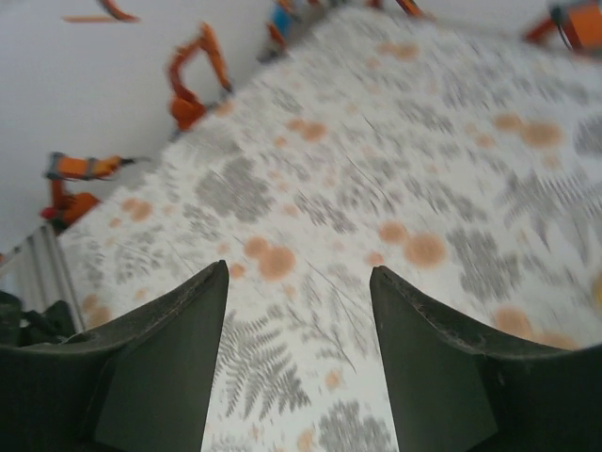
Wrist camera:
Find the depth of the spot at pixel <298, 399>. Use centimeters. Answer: 35.5 cm
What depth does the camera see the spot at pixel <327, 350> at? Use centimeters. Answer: 37.2 cm
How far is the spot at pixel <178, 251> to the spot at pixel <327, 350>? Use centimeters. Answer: 26.7 cm
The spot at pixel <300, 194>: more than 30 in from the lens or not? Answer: no
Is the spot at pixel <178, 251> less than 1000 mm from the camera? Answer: yes
